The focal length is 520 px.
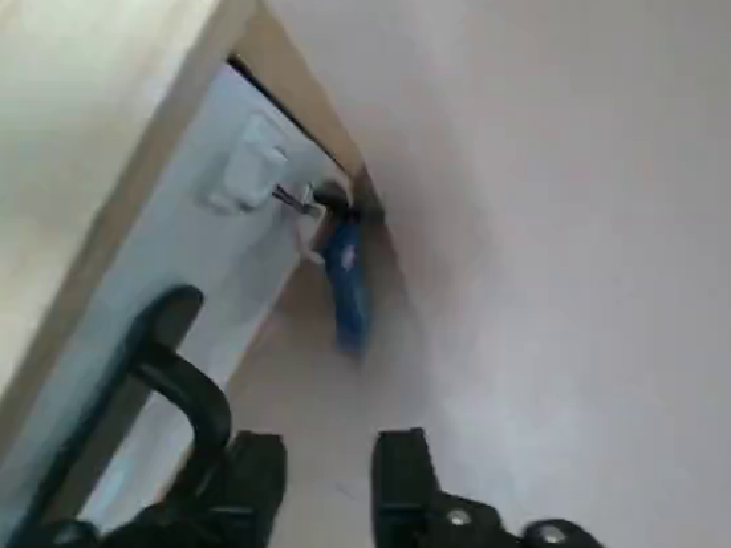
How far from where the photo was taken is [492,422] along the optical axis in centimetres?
29.2

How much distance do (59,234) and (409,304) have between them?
0.717ft

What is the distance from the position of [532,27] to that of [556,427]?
221 mm

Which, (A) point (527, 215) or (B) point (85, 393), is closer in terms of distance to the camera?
(B) point (85, 393)

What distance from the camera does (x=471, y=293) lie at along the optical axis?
0.291 m

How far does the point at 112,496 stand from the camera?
0.192m

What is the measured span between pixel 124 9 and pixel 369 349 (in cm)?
23.1

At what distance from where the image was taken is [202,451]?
0.135 m

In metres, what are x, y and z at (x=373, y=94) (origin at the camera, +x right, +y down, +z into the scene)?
(0.004, -0.100, 0.291)

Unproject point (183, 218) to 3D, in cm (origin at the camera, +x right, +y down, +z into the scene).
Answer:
(-4.3, -1.3, 12.2)

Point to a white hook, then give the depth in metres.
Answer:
(251, 169), 0.132 metres

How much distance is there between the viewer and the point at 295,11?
0.293m

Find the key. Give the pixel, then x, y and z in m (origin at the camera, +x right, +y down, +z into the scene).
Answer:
(345,295), at (-0.011, 0.012, 0.281)

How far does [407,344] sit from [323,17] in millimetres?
190

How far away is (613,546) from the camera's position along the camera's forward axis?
0.288 m

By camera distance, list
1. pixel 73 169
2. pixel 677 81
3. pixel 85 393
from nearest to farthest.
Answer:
pixel 73 169 < pixel 85 393 < pixel 677 81

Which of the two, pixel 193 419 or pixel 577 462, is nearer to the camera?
pixel 193 419

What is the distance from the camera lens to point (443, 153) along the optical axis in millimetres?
289

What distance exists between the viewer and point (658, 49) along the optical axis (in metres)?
0.274
